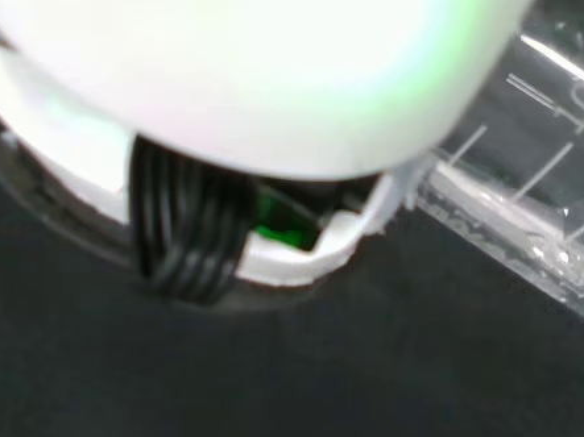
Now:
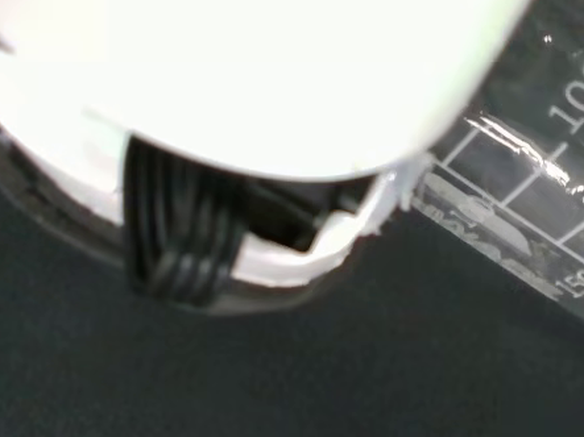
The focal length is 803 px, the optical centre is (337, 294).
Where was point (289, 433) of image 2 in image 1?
out of view
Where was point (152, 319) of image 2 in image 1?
[203, 428]
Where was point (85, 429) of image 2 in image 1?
out of view
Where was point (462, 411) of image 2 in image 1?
out of view
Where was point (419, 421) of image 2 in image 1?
out of view
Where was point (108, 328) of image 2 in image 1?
out of view
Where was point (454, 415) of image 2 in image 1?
out of view
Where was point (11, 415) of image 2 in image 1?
out of view
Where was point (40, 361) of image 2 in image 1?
out of view
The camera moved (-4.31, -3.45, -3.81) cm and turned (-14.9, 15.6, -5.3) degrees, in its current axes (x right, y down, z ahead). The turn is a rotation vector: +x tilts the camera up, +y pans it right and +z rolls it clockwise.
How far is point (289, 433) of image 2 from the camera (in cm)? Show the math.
Match in image 1: out of view, so can't triangulate
Depth ≈ 26.6 cm
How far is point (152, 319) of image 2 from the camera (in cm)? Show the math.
Match in image 1: (203, 428)
Lens distortion: small
Corrected for the turn = (203, 428) rotated by (14.9, -15.6, 5.3) degrees = (-41, 194)
Disparity in x = -41 − 152 = -193 px
Pixels from centre = -41 − 337 = -378 px
Depth = (focal length × move right − pixels from centre × move ahead) ÷ disparity = (803 × (-4.31) − (-378) × (-3.81)) ÷ (-193) = (-3460.93 − 1440.18) ÷ (-193) = -4901.11 ÷ (-193) = 25.4 cm
